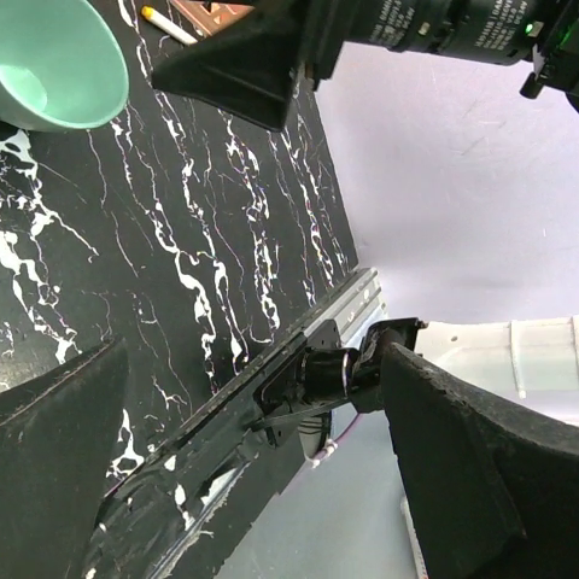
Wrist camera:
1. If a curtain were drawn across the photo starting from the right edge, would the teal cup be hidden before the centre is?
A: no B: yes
A
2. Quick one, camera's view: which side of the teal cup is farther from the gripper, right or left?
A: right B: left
B
